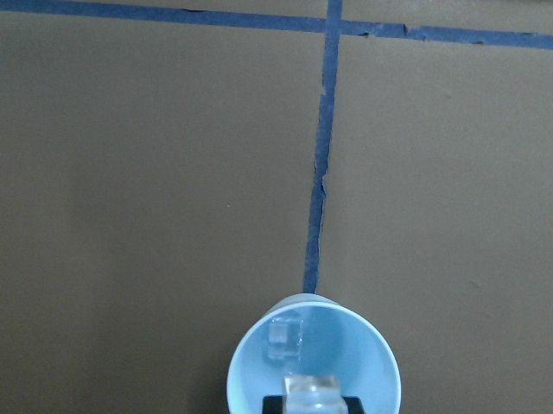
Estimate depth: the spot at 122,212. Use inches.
10.4
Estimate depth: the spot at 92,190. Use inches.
10.5
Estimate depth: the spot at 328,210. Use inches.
10.3
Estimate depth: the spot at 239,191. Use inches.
10.4
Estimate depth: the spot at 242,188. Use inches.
10.4
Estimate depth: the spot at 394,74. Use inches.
10.4
